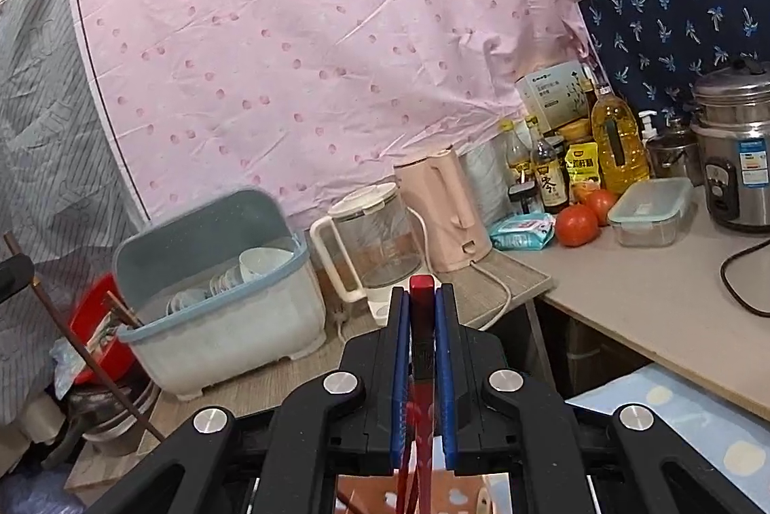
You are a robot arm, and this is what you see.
If the pink kettle and the rice cooker swapped places, would the pink kettle end up closer to the camera than it is now?

yes

To bring the rice cooker horizontally closer to the pink kettle, is moving it leftward in the image the wrong way?

no

Moving leftward in the image from the rice cooker, is the gripper heading away from or toward the pink kettle?

toward

Assuming the pink kettle and the rice cooker were identical in real size, which would cover fewer pixels, the pink kettle or the rice cooker?

the pink kettle

